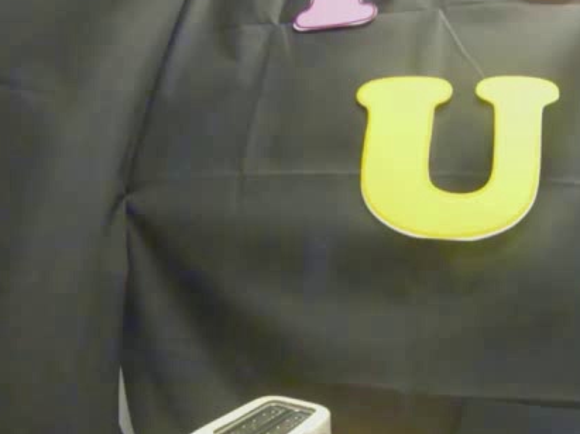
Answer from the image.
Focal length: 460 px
> Next: the spot at 442,151 or the spot at 285,69, which is closer to the camera?
The spot at 442,151.
> Could you estimate how far the spot at 229,383 is from the camera? No need to be exact.
About 88 cm.
> Is the spot at 538,372 at less than 90 cm from the camera?
Yes.
